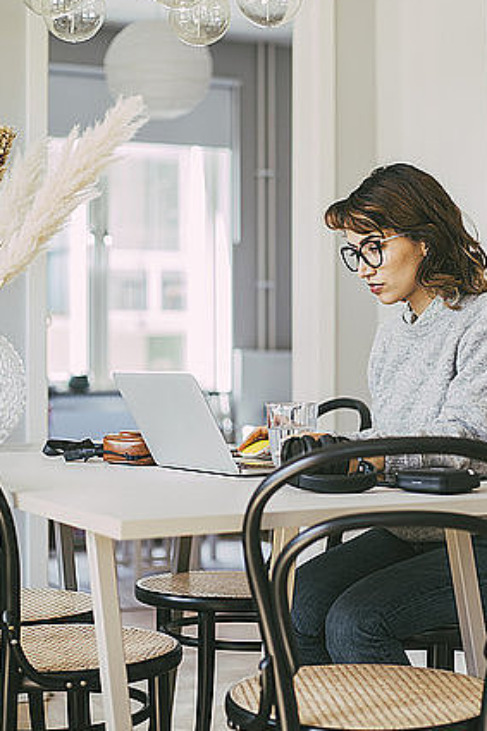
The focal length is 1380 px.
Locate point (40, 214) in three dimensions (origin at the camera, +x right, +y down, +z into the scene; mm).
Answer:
(-386, -288, 2625)

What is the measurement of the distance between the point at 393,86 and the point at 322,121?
245 millimetres

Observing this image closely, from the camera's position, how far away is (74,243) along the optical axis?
768 cm

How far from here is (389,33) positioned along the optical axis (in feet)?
13.9

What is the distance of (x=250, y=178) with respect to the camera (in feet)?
26.0

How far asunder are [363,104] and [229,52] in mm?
3678

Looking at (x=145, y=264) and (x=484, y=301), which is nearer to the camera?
(x=484, y=301)

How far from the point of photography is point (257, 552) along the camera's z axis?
5.67ft

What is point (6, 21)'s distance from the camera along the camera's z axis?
3917 millimetres

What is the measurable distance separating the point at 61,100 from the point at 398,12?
3.55 metres

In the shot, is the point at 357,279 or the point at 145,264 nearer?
the point at 357,279

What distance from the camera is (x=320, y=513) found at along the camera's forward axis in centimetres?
188

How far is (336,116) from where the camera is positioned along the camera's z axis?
4.26 m

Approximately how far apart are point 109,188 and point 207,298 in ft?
2.76

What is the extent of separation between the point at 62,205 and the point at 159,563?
375 cm

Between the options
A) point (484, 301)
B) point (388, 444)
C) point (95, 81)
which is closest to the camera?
point (388, 444)

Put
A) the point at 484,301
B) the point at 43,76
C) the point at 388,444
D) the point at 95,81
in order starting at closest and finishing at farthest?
1. the point at 388,444
2. the point at 484,301
3. the point at 43,76
4. the point at 95,81

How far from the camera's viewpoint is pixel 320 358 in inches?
167

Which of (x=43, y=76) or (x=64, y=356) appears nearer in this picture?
(x=43, y=76)

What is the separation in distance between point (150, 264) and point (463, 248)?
5.30m

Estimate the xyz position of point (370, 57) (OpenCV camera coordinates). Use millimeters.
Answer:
(400, -969, 4311)

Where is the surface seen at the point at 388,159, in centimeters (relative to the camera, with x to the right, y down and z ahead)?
(45, -64, 428)

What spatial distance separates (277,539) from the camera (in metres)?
2.11
